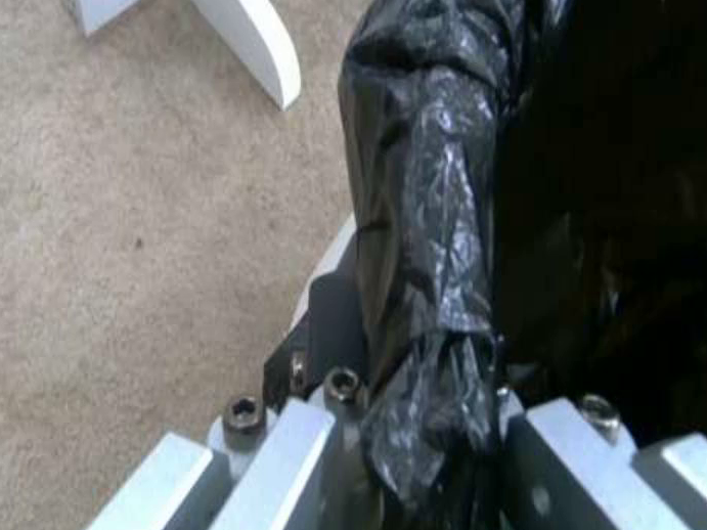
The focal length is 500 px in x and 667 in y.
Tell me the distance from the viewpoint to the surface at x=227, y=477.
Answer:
About 8.5 cm from the camera.
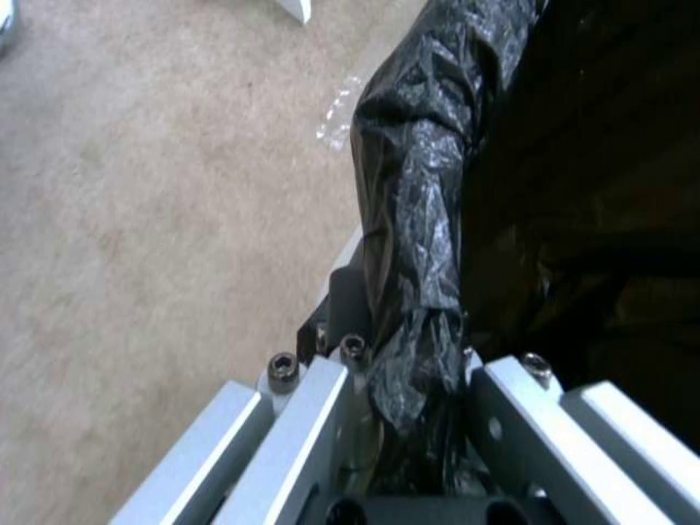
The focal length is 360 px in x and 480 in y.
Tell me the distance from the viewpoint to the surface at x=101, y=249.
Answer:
About 42.0 cm from the camera.
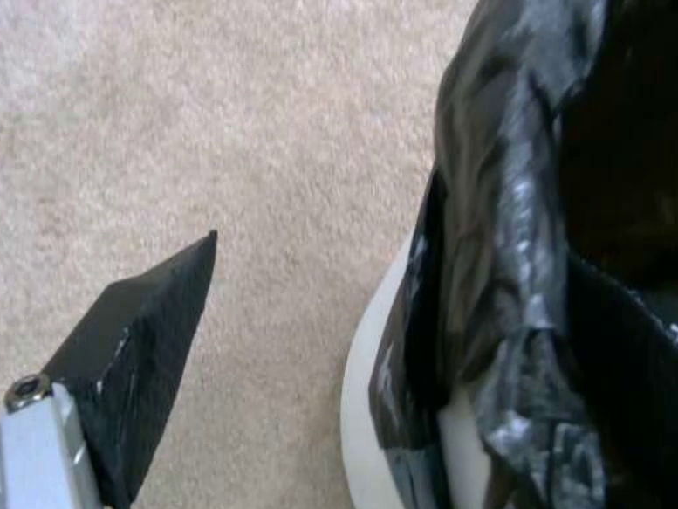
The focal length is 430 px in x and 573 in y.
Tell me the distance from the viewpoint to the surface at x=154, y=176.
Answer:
About 33.8 cm from the camera.
